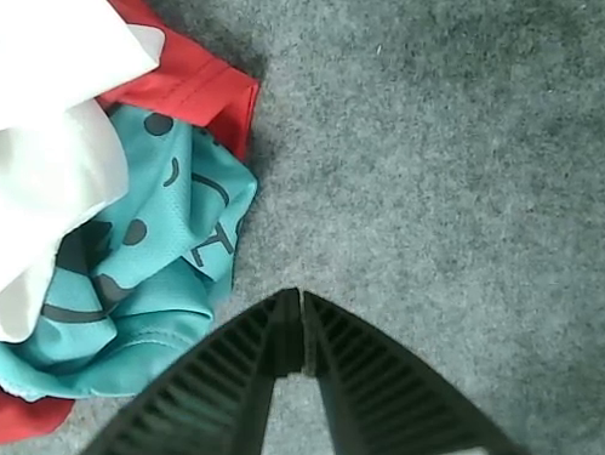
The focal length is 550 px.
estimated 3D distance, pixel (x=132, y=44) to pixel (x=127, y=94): 1.9 cm
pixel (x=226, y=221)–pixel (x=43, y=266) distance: 6.2 cm
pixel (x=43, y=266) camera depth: 17.9 cm
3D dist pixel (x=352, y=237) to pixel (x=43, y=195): 11.8 cm
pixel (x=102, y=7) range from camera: 16.6 cm
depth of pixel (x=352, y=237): 23.2 cm
